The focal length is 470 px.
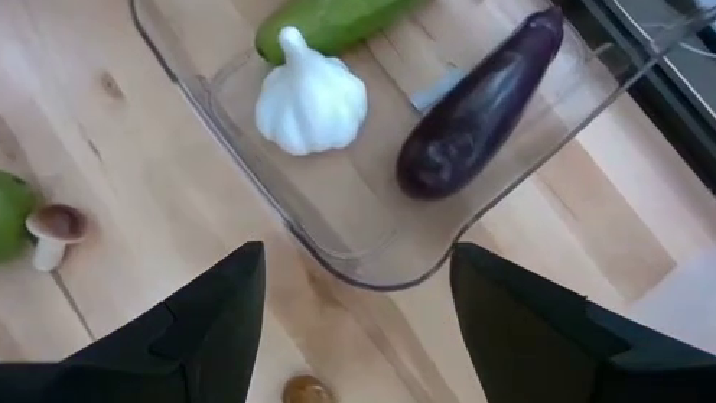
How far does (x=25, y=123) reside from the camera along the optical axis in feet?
0.845

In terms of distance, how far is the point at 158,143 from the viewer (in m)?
0.268

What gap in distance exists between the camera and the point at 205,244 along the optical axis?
10.32 inches

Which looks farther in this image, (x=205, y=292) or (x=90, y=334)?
(x=90, y=334)

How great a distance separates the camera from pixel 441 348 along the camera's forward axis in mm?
273

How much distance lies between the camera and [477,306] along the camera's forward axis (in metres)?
0.101

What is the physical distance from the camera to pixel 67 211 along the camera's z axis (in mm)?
237

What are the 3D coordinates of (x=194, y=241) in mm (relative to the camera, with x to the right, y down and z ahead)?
(-93, 23, 261)

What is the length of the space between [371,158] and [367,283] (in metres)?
0.075

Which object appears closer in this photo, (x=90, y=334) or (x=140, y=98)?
(x=90, y=334)

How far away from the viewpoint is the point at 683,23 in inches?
12.29

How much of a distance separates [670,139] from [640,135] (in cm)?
2.0

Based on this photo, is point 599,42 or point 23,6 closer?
point 23,6

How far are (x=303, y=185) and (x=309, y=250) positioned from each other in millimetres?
38

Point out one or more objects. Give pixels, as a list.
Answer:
- clear bin (342, 213)

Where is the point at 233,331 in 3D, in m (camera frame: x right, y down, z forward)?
(-0.021, 0.022, 0.077)

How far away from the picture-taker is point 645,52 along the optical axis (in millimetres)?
309

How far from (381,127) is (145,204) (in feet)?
0.484
